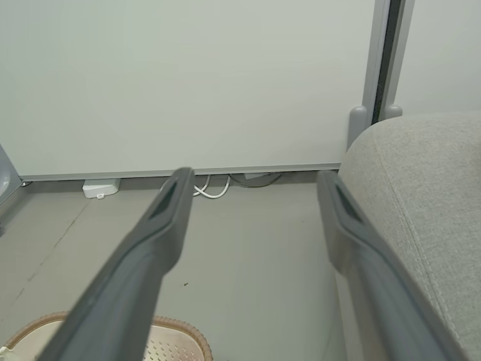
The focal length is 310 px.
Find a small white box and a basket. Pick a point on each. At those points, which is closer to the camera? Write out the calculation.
Small white box: pixel (97, 188), depth ≈ 88.6 cm
Basket: pixel (176, 351), depth ≈ 42.7 cm
Comparison: 42.7 < 88.6
Answer: basket
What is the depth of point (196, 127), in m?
0.77
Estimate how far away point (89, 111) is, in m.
0.75
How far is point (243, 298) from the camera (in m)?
0.61
